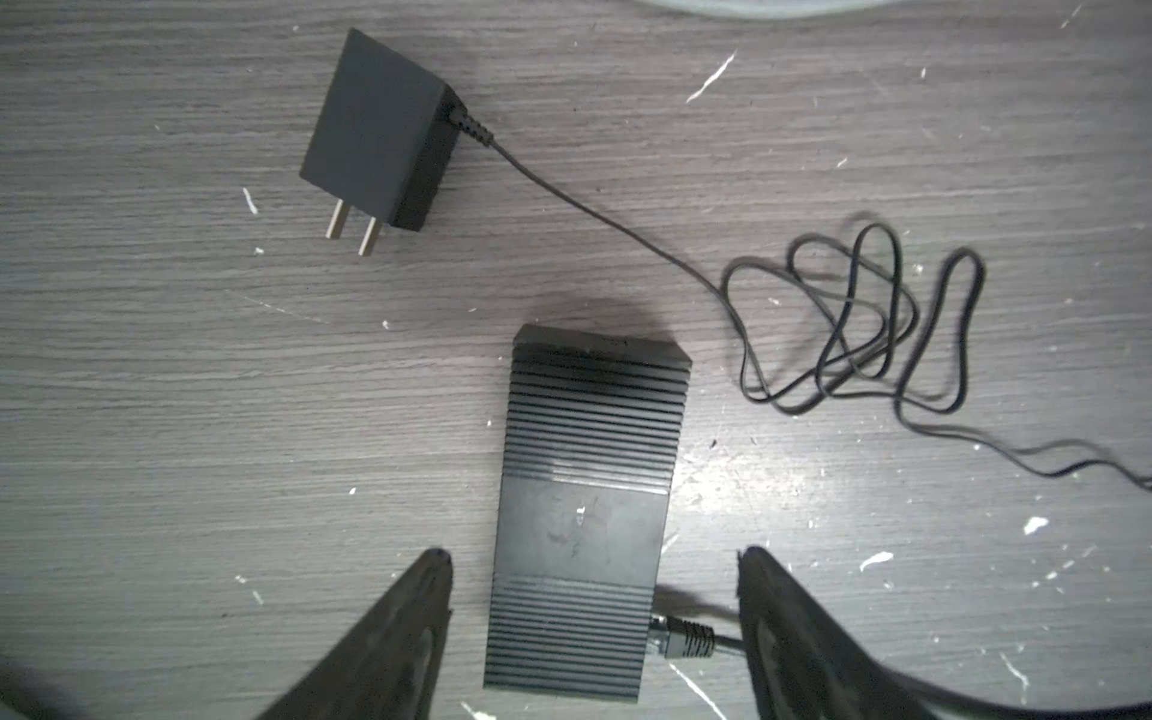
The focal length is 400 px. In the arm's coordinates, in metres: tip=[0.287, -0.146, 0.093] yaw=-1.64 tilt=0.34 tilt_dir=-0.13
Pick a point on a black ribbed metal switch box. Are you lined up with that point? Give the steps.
Black ribbed metal switch box: at (597, 393)
Where the gripper would land: (582, 467)
Offset right in the picture ~ 0.005 m
Offset up in the picture ~ 0.027 m
Picture right, in the arm's axes = (cos(yaw), sin(yaw)) = (cos(-1.64), sin(-1.64)) = (-0.069, -0.998)
Picture up, in the arm's axes = (-sin(yaw), cos(yaw)) = (0.998, -0.069)
Move = offset right * picture right + offset up * picture up = 0.005 * (-0.069, -0.998) + 0.027 * (0.998, -0.069) = (0.027, -0.007) m
Target = tip + move = (0.287, -0.146) + (0.027, -0.007) = (0.314, -0.153) m
Distance to move = sqrt(0.027**2 + (-0.007)**2) = 0.028 m
Lined up (within 0.02 m)? 0.028 >= 0.02, so no
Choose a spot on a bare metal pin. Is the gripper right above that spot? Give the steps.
Bare metal pin: at (342, 206)
Where the gripper would land: (582, 467)
Offset right in the picture ~ -0.088 m
Offset up in the picture ~ 0.091 m
Picture right, in the arm's axes = (cos(yaw), sin(yaw)) = (cos(-1.64), sin(-1.64)) = (-0.069, -0.998)
Picture up, in the arm's axes = (-sin(yaw), cos(yaw)) = (0.998, -0.069)
Move = offset right * picture right + offset up * picture up = -0.088 * (-0.069, -0.998) + 0.091 * (0.998, -0.069) = (0.097, 0.082) m
Target = tip + move = (0.287, -0.146) + (0.097, 0.082) = (0.384, -0.064) m
Distance to move = sqrt(0.097**2 + 0.082**2) = 0.127 m
Lined up (within 0.02 m)? 0.127 >= 0.02, so no
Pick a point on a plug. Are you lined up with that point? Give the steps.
Plug: at (386, 136)
Where the gripper would land: (582, 467)
Offset right in the picture ~ -0.066 m
Offset up in the picture ~ 0.110 m
Picture right, in the arm's axes = (cos(yaw), sin(yaw)) = (cos(-1.64), sin(-1.64)) = (-0.069, -0.998)
Picture up, in the arm's axes = (-sin(yaw), cos(yaw)) = (0.998, -0.069)
Move = offset right * picture right + offset up * picture up = -0.066 * (-0.069, -0.998) + 0.110 * (0.998, -0.069) = (0.114, 0.058) m
Target = tip + move = (0.287, -0.146) + (0.114, 0.058) = (0.401, -0.088) m
Distance to move = sqrt(0.114**2 + 0.058**2) = 0.128 m
Lined up (within 0.02 m)? 0.128 >= 0.02, so no
